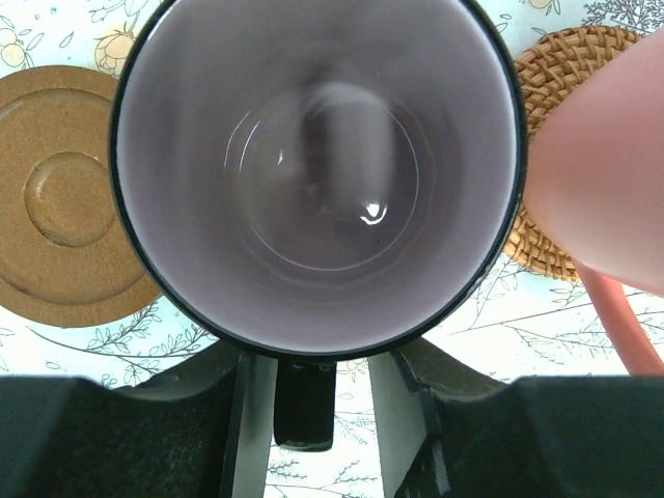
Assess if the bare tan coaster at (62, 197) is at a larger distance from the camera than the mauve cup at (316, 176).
Yes
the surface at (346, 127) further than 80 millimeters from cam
Yes
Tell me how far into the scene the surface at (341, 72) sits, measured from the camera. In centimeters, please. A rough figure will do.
12 centimeters
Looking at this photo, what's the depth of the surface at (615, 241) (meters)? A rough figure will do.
0.10 meters
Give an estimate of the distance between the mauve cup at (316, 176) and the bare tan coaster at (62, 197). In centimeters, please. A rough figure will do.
12 centimeters
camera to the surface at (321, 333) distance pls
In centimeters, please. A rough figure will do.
9 centimeters
